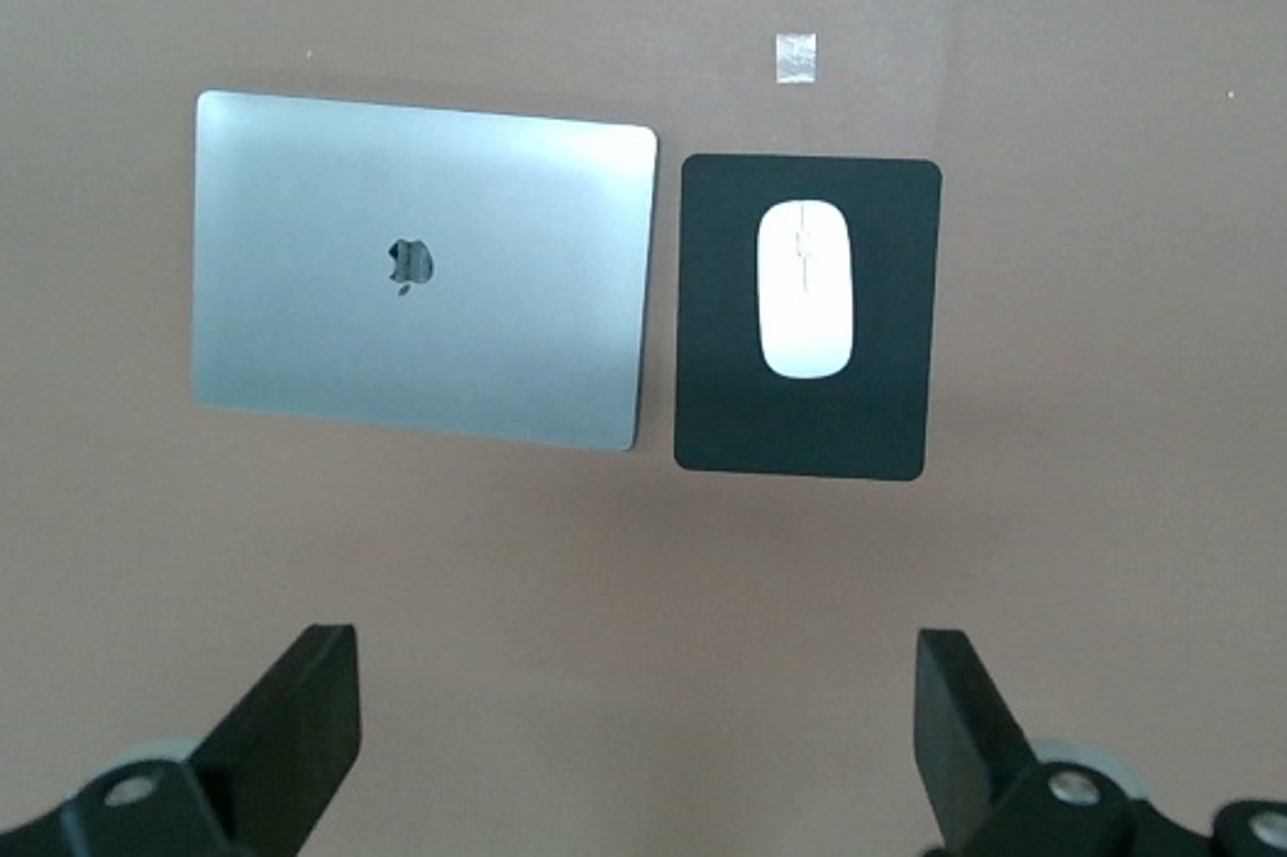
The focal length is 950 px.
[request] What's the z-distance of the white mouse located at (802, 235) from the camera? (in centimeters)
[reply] 60.0 centimeters
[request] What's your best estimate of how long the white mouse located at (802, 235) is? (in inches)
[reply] 4.4 inches
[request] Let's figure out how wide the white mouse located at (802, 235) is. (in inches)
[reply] 2.3 inches
